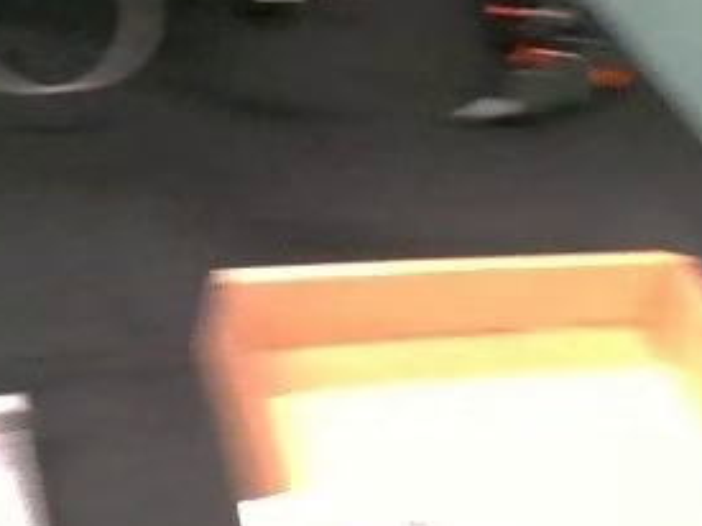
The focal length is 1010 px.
(1) Where along the depth axis is the point at (x=412, y=312), counting from the camera (metres)? Tell me briefly.
Solution: Roughly 0.391 m.
(2) What depth would a depth sensor at the camera report for the point at (x=192, y=177) (metres)? Tell me briefly.
Solution: Looks like 0.434 m.
(3) whats closer to the camera the point at (x=200, y=499) or the point at (x=174, y=31)
Answer in a sentence.
Solution: The point at (x=200, y=499) sits closer.
(4) whats closer to the camera the point at (x=488, y=185) or the point at (x=389, y=483)
Answer in a sentence.
Solution: The point at (x=389, y=483) is nearer the lens.
(5) Is the camera more than 0.3 m away from the point at (x=302, y=187)?
Solution: Yes.
(6) For the log: distance between the point at (x=389, y=483) and the point at (x=200, y=499) (metres)? Tell me briefly.
Solution: Straight line: 0.067 m.
